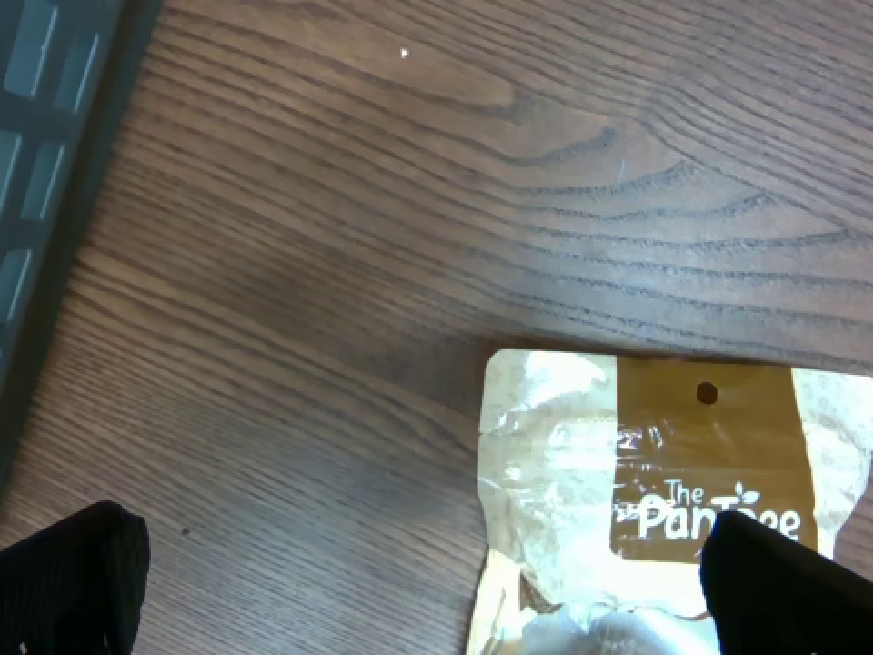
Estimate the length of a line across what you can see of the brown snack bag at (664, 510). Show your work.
True span ≈ 12.9 cm
Endpoints: (483, 500), (845, 520)
Span in the image = sqrt((845 - 483)^2 + (520 - 500)^2) = 363 px
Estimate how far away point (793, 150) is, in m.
0.216
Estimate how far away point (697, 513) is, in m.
0.190
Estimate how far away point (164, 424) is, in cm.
24.9
